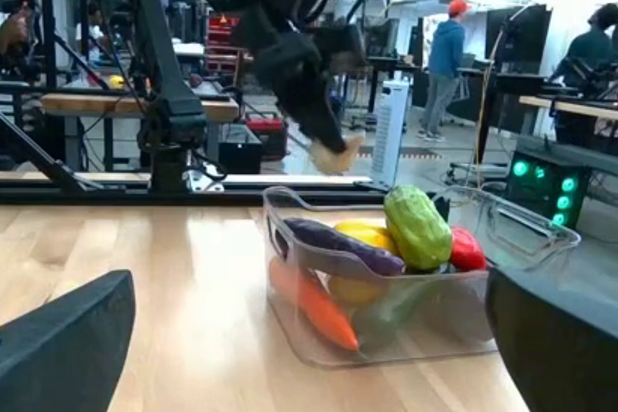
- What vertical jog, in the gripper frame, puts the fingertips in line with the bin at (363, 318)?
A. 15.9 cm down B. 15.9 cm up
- A.
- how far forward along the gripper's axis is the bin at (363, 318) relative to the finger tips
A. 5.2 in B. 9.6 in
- B.
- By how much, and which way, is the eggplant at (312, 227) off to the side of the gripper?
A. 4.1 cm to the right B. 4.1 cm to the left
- A.
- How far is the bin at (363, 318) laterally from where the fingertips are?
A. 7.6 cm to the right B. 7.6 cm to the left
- A.
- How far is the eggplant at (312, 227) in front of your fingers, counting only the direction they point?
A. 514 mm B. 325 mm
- B.
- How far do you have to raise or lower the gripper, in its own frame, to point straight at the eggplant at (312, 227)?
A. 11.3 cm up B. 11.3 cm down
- B.
